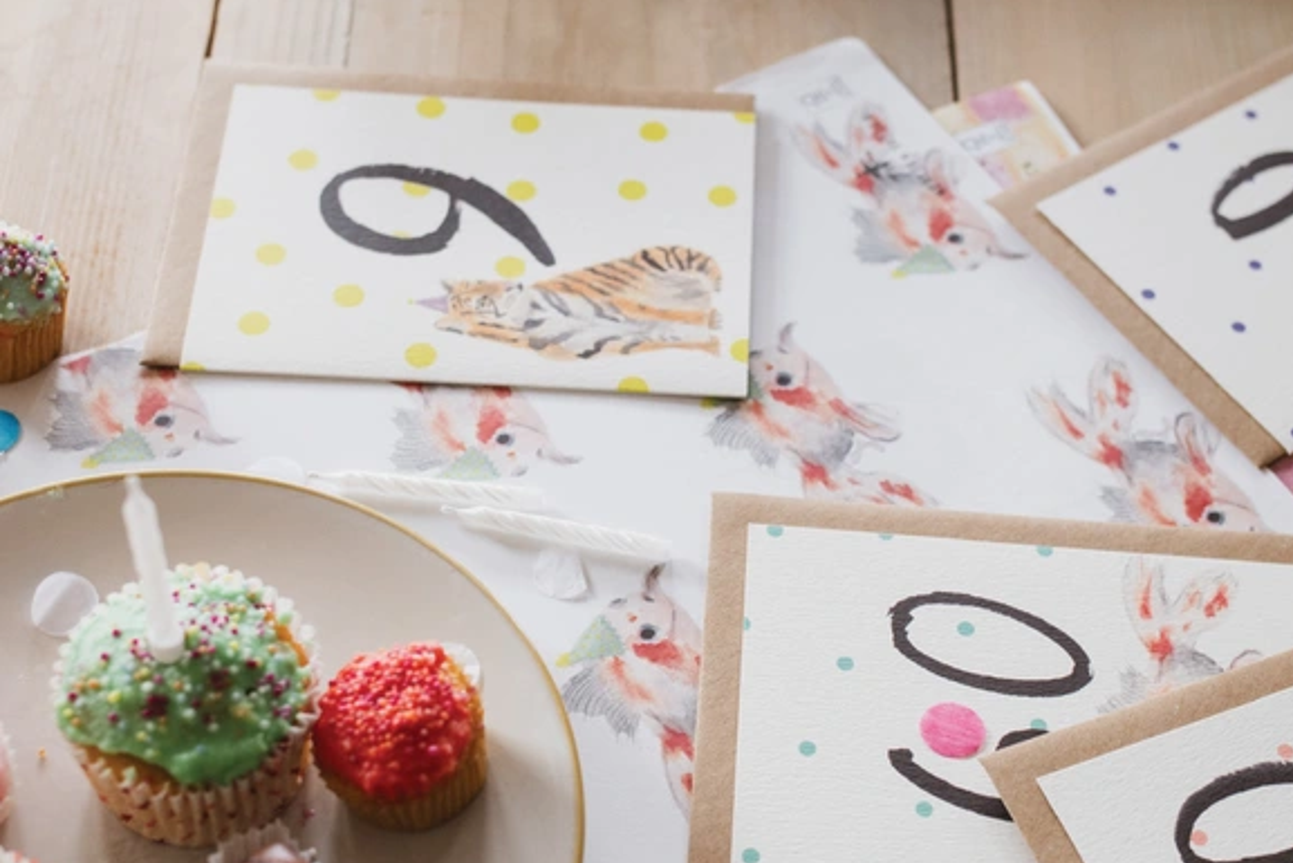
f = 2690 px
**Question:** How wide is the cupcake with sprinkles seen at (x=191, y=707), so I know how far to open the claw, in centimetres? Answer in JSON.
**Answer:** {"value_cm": 6}

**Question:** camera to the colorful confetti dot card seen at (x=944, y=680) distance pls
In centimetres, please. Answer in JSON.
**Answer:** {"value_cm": 66}

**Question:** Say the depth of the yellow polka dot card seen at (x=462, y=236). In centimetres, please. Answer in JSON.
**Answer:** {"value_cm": 73}

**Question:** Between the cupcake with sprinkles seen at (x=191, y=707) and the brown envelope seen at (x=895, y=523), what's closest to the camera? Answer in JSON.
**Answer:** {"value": "cupcake with sprinkles"}

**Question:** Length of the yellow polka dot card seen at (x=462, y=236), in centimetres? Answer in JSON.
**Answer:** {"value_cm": 16}

